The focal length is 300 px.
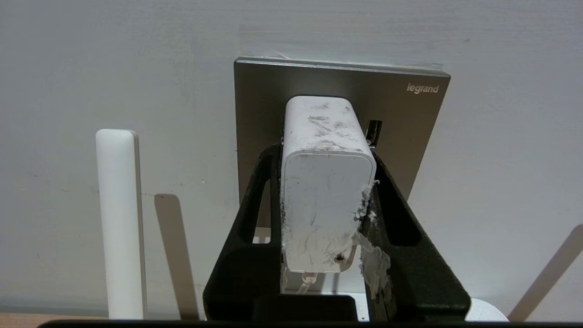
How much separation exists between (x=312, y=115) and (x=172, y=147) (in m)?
0.081

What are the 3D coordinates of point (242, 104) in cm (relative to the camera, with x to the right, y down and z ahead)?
(-2.1, -2.6, 12.4)

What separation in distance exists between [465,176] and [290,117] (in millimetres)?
105

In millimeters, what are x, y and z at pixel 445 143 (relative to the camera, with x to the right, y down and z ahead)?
(75, -12, 144)

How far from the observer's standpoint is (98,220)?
176 mm

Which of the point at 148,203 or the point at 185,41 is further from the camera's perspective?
the point at 148,203

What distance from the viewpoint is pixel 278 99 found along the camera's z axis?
12.3 centimetres

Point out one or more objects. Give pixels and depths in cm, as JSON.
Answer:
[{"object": "adapter", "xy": [325, 182], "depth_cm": 9.3}, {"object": "wall socket", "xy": [401, 119], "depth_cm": 12.6}]

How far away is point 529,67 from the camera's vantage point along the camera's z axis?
0.124m

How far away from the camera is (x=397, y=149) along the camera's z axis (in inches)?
5.26

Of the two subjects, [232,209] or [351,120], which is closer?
[351,120]

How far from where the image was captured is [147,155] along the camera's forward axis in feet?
0.502

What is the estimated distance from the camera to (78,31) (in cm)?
12.1

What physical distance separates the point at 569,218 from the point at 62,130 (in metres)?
0.280

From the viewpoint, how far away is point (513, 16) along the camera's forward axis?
11.4 centimetres

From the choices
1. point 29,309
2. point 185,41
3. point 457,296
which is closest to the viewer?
point 457,296

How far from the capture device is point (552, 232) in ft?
0.573

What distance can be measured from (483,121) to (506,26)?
0.041 metres
